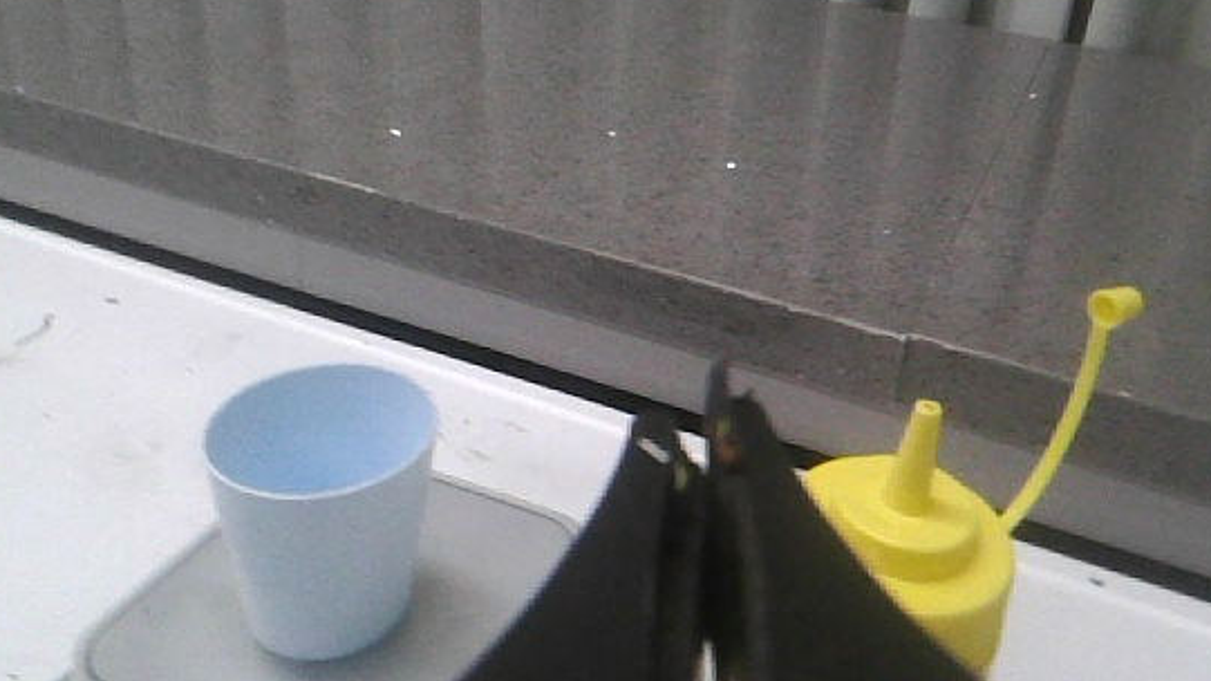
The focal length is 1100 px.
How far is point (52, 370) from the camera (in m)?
0.590
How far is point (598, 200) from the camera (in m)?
0.626
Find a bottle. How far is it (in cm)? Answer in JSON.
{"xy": [923, 540], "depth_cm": 27.5}
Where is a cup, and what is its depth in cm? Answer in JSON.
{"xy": [321, 507], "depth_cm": 34.0}
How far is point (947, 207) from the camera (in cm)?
66.2
